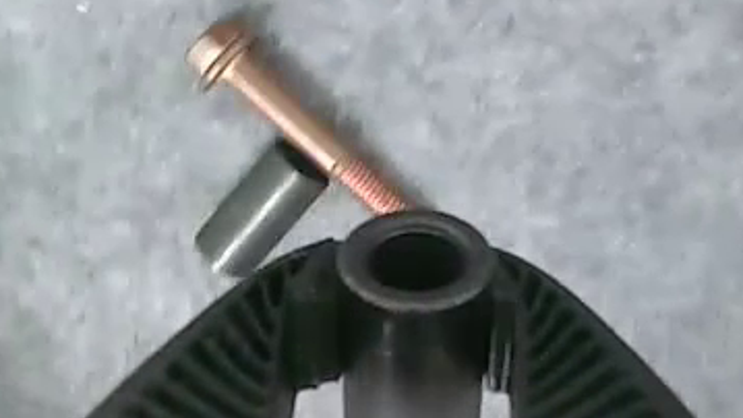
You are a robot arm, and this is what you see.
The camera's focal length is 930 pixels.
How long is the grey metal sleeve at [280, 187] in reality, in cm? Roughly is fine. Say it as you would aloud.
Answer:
Four centimetres.
